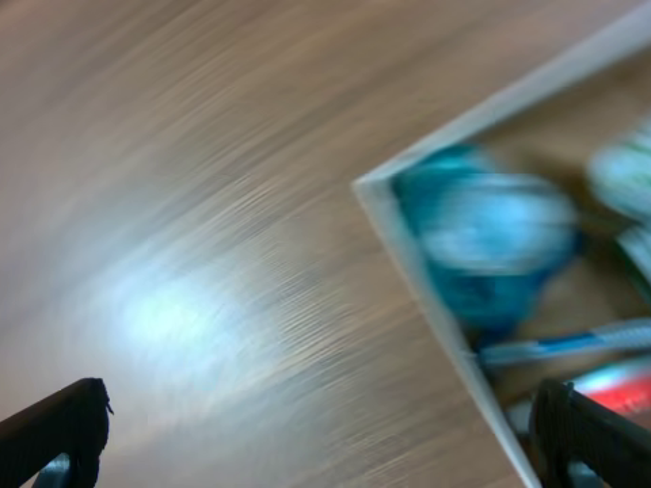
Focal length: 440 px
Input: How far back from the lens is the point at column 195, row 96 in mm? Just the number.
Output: 336
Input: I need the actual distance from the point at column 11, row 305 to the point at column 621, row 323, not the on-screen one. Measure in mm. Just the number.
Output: 452
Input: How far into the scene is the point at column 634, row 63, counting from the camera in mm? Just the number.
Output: 290
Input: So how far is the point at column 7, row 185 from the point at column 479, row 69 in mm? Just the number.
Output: 380
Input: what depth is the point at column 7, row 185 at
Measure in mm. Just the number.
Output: 358
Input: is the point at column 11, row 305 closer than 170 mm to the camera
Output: No.
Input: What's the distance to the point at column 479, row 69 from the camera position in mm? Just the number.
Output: 305
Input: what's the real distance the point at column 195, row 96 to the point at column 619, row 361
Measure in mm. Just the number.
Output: 348
